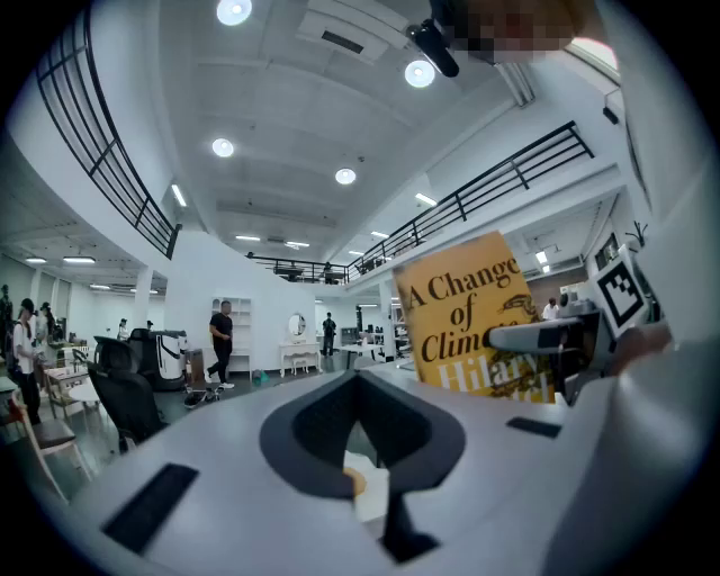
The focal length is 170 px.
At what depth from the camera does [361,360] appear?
2.028 metres

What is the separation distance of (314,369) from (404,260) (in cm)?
363.5

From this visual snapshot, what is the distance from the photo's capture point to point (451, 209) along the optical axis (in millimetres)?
3359

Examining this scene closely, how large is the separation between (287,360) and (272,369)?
47.3cm

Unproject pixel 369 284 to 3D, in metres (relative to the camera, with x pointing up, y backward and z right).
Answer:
(0.125, -5.467, 0.347)

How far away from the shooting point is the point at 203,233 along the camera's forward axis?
132.07 inches

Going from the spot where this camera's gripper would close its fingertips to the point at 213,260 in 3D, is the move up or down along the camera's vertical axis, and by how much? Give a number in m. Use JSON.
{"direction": "up", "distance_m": 0.733}

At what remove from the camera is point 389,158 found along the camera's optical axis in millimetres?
4332

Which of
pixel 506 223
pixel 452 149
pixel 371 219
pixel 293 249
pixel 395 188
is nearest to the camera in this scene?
pixel 506 223

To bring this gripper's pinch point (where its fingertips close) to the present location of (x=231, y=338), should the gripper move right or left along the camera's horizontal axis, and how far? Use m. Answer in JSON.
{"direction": "left", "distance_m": 2.818}

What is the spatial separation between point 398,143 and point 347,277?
202.79 inches

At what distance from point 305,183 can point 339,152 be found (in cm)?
167.7

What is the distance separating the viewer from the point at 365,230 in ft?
24.966

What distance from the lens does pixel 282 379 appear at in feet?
10.893

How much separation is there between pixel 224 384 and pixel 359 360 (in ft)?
9.657

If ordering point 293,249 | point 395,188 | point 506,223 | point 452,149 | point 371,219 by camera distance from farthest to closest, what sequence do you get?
point 293,249
point 371,219
point 395,188
point 452,149
point 506,223

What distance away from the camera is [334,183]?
208.29 inches

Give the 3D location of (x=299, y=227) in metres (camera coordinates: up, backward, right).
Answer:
(2.794, -7.418, -2.732)

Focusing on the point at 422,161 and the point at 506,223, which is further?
the point at 422,161

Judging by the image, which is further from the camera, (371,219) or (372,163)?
(371,219)

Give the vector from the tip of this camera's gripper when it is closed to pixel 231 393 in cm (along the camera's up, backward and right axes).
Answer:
(-178.5, -216.2, -223.0)

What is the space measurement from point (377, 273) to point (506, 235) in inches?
133.90

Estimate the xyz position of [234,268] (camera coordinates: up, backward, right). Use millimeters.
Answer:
(489, -3672, -3083)

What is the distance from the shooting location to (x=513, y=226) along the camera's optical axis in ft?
6.901

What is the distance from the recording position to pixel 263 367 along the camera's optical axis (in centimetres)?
362.5

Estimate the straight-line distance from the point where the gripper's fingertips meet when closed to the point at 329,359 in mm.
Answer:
5965
